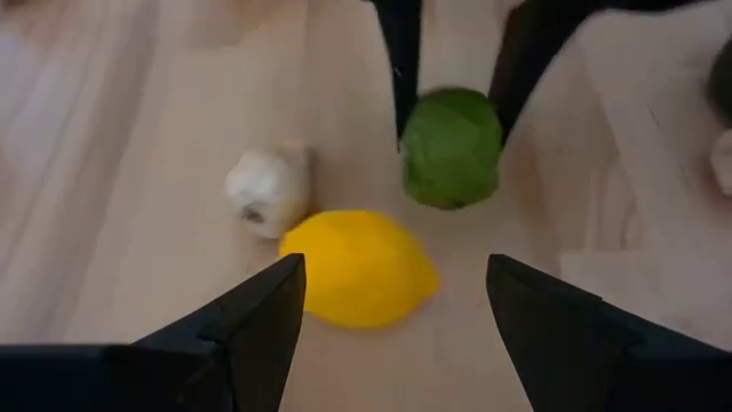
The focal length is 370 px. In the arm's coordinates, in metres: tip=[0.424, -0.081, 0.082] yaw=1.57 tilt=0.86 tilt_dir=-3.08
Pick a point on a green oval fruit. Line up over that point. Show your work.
Green oval fruit: pixel (451, 139)
Going straight down, the gripper lands at: (402, 314)
Error right in the image ≈ 0.021 m
Error up in the image ≈ 0.057 m
Image right, in the arm's axes = (cos(yaw), sin(yaw)) = (cos(1.57), sin(1.57)) = (0.001, 1.000)
Image up, in the arm's axes = (-sin(yaw), cos(yaw)) = (-1.000, 0.001)
Move = error right × image right + error up × image up = 0.021 × (0.001, 1.000) + 0.057 × (-1.000, 0.001) = (-0.057, 0.021) m
Goal = tip + move = (0.424, -0.081) + (-0.057, 0.021) = (0.367, -0.060) m
Length of the move = √((-0.057)² + 0.021²) = 0.061 m
Lined up before moving (within 0.02 m)? 0.061 ≥ 0.02, so no
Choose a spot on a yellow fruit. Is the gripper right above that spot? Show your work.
Yellow fruit: pixel (372, 276)
Going straight down, the gripper lands at: (402, 314)
Error right in the image ≈ -0.011 m
Error up in the image ≈ 0.011 m
Image right, in the arm's axes = (cos(yaw), sin(yaw)) = (cos(1.57), sin(1.57)) = (0.001, 1.000)
Image up, in the arm's axes = (-sin(yaw), cos(yaw)) = (-1.000, 0.001)
Move = error right × image right + error up × image up = -0.011 × (0.001, 1.000) + 0.011 × (-1.000, 0.001) = (-0.011, -0.011) m
Goal = tip + move = (0.424, -0.081) + (-0.011, -0.011) = (0.413, -0.092) m
Length of the move = √((-0.011)² + (-0.011)²) = 0.016 m
Lined up (within 0.02 m)? 0.016 < 0.02, so yes
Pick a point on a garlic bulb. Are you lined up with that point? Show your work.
Garlic bulb: pixel (268, 179)
Going straight down, the gripper lands at: (402, 314)
Error right in the image ≈ -0.059 m
Error up in the image ≈ 0.059 m
Image right, in the arm's axes = (cos(yaw), sin(yaw)) = (cos(1.57), sin(1.57)) = (0.001, 1.000)
Image up, in the arm's axes = (-sin(yaw), cos(yaw)) = (-1.000, 0.001)
Move = error right × image right + error up × image up = -0.059 × (0.001, 1.000) + 0.059 × (-1.000, 0.001) = (-0.059, -0.059) m
Goal = tip + move = (0.424, -0.081) + (-0.059, -0.059) = (0.365, -0.140) m
Length of the move = √((-0.059)² + (-0.059)²) = 0.083 m
Lined up (within 0.02 m)? 0.083 ≥ 0.02, so no
